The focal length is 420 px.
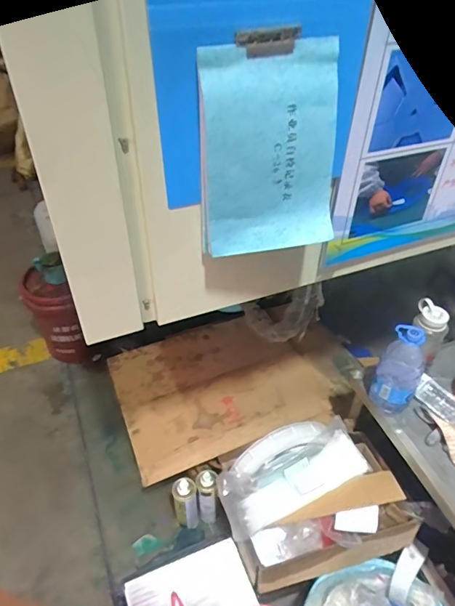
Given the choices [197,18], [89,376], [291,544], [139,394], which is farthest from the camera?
[89,376]

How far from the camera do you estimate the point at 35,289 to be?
135.2 cm

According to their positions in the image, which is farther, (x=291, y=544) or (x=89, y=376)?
(x=89, y=376)

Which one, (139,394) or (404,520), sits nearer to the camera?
(404,520)

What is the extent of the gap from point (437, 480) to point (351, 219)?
0.64 meters

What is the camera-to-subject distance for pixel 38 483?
1.27 m

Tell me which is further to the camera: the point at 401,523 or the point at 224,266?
the point at 401,523

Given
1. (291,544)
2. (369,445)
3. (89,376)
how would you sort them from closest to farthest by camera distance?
1. (291,544)
2. (369,445)
3. (89,376)

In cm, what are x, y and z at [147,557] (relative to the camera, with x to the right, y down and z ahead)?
(-21.1, 67.4, 111.7)

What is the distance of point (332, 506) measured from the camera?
1.03 metres

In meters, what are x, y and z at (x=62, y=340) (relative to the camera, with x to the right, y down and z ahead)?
(-0.564, 0.128, 1.445)

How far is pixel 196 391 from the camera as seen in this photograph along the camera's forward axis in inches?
52.44

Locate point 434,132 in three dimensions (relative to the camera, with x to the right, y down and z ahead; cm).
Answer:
(38.0, -31.3, 77.5)

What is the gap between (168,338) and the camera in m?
1.48

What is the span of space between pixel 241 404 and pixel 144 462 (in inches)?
12.89

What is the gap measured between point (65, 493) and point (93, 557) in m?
0.20

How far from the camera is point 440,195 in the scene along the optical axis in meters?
0.89

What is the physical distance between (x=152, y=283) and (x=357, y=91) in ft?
1.50

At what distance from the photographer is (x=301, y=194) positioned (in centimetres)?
66.7

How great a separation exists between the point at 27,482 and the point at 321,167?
1225 mm

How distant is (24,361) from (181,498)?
792mm

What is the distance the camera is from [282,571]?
0.96 metres

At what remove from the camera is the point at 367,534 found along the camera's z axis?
984 mm
